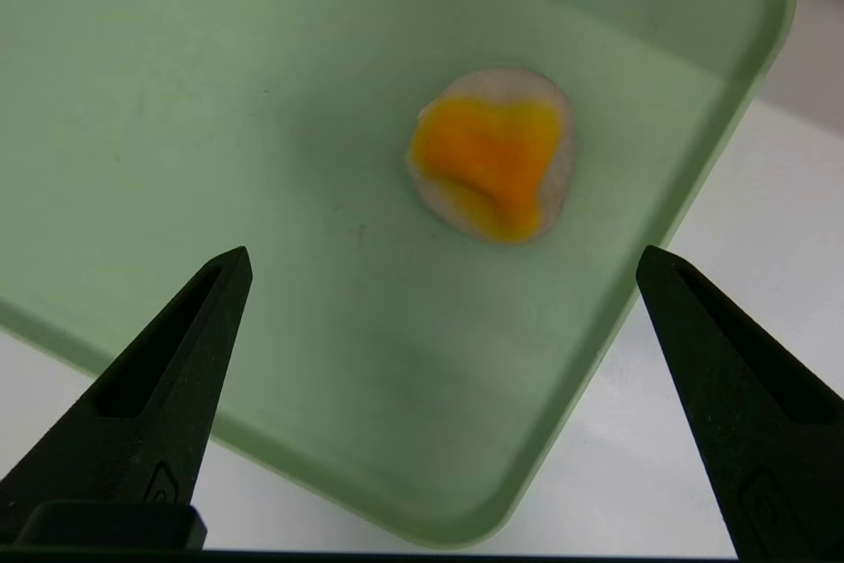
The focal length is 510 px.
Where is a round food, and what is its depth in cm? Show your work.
Position in the image: (493, 141)
Endpoints: (472, 235), (513, 68)
Apparent size = √((513 - 472)² + (235 - 68)²) = 172 px
True size ≈ 5.8 cm
Distance = focal length × true size / apparent size = 510 × 5.8 / 172 = 17.2 cm
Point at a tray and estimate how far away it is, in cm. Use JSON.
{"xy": [135, 135], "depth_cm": 22.2}
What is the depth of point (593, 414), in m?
0.213
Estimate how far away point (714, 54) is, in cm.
18.3
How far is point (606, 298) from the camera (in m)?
0.202
